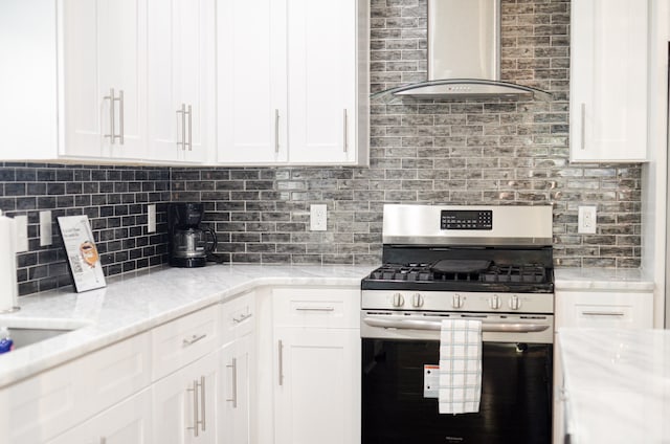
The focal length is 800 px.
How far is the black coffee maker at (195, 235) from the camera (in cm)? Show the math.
Edge pixels: (192, 202), (192, 267)
True span ≈ 32.1 cm
Span in pixels = 267 − 202 = 65 px
Depth = focal length × true span ÷ span in pixels = 800 × 32.1 ÷ 65 = 395.1 cm
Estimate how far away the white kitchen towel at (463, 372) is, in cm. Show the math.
Edge pixels: (461, 319), (459, 414)
True span ≈ 39.0 cm
Span in pixels = √((461 − 459)² + (414 − 319)²) = 95 px
Depth = focal length × true span ÷ span in pixels = 800 × 39.0 ÷ 95 = 328.4 cm
